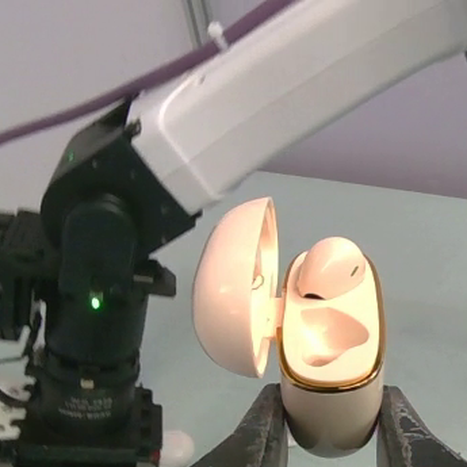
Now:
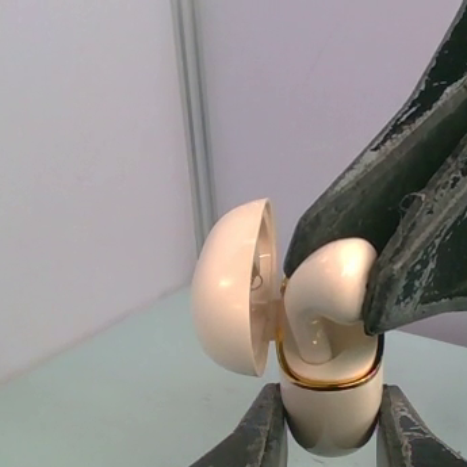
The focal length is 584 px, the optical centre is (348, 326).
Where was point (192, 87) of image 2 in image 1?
out of view
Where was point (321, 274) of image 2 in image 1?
moved
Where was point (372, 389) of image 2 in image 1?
moved
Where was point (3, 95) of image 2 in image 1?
out of view
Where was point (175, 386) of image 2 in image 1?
hidden
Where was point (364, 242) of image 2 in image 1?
moved
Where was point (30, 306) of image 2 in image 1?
hidden
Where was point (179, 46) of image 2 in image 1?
out of view
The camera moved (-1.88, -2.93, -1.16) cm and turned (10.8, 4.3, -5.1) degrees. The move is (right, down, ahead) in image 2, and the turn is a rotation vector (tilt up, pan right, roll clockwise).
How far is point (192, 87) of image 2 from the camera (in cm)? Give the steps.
Same point in image 1: out of view, so can't triangulate
Estimated depth ≈ 92.4 cm
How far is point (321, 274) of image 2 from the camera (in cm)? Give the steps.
Same point in image 1: it moved, so can't triangulate
Estimated depth ≈ 10.1 cm
